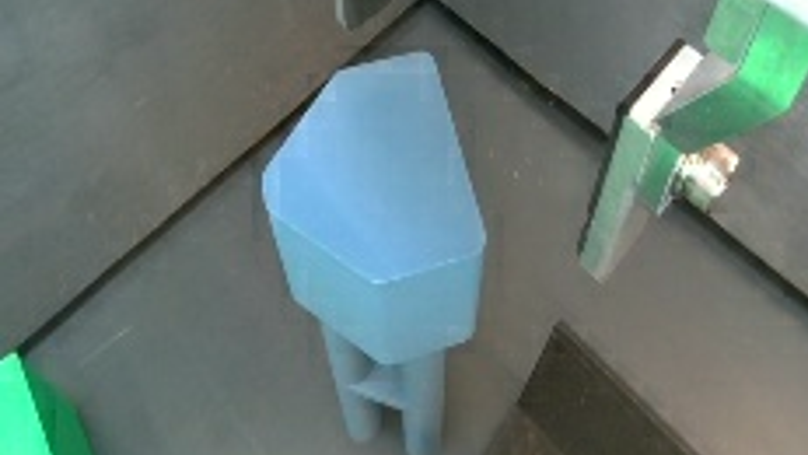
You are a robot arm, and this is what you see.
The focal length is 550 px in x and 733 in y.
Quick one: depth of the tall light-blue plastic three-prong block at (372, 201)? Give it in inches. Depth: 6.2 inches.
